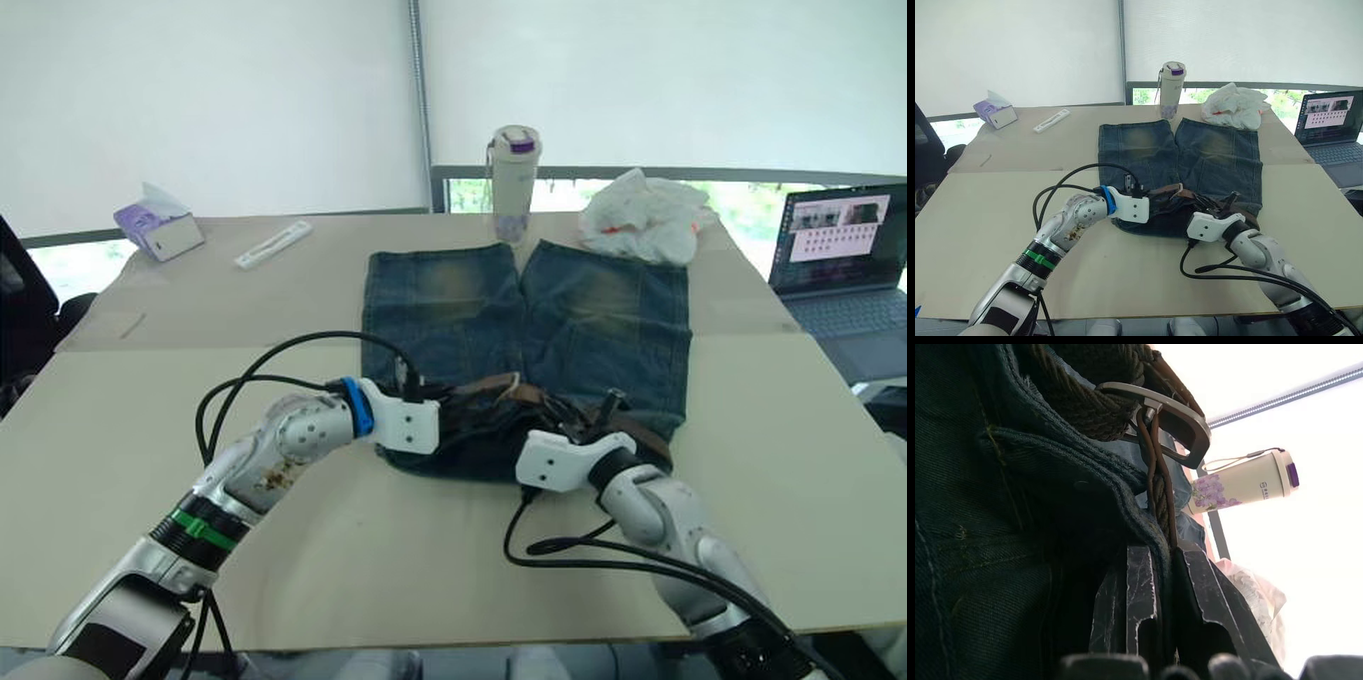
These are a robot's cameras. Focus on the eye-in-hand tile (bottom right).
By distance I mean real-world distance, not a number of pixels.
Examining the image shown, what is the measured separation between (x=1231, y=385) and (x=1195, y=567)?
2.774 feet

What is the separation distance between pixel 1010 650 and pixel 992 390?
0.274ft

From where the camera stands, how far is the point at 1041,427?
86 millimetres

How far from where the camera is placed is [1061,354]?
12.3 cm

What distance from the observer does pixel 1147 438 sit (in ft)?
0.342

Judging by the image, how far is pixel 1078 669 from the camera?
46mm

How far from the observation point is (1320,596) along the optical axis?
764 millimetres

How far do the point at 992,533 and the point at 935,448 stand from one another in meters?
0.031

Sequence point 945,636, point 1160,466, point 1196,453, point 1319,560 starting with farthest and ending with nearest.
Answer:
point 1319,560 > point 1196,453 > point 1160,466 > point 945,636

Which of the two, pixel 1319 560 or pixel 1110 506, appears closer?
pixel 1110 506

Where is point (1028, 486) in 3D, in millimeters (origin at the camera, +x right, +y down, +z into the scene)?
(-40, -9, 98)

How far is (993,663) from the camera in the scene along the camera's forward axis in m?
0.079

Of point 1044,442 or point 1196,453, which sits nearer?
point 1044,442

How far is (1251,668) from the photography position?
53 mm

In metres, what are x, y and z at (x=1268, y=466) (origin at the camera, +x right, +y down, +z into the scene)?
(0.222, -0.078, 0.475)

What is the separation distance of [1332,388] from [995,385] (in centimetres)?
89.0

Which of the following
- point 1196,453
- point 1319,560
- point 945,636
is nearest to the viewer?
point 945,636

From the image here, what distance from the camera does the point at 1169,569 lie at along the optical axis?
0.256 feet

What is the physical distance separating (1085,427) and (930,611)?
8.1 centimetres

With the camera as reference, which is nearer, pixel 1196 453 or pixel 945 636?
pixel 945 636

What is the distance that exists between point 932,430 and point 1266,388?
86.6 centimetres

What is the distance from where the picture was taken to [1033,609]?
0.091 metres

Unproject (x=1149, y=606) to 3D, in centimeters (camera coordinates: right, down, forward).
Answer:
(0.2, 2.1, 6.1)
